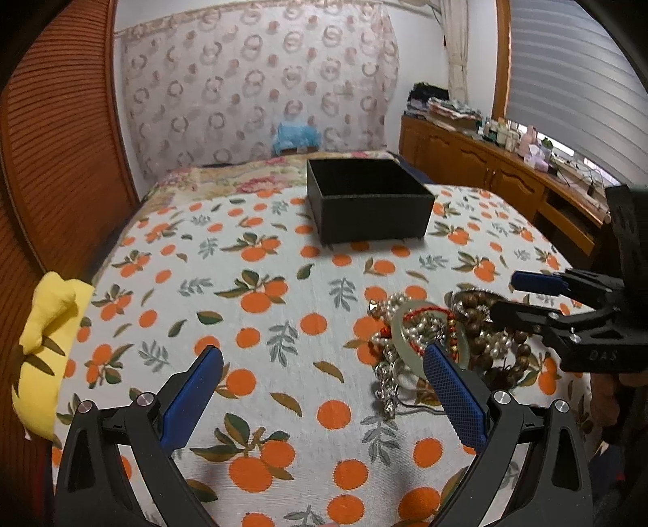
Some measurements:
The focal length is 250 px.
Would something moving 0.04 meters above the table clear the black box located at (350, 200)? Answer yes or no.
No
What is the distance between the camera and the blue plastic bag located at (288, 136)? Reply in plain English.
The estimated depth of the blue plastic bag located at (288, 136) from the camera is 1.801 meters.
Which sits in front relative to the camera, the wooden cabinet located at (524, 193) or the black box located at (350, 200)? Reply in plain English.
Between the wooden cabinet located at (524, 193) and the black box located at (350, 200), the lens is nearest to the black box.
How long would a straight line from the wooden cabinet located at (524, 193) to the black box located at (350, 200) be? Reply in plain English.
In the real scene, the wooden cabinet located at (524, 193) and the black box located at (350, 200) are separated by 1.346 meters, point to point.
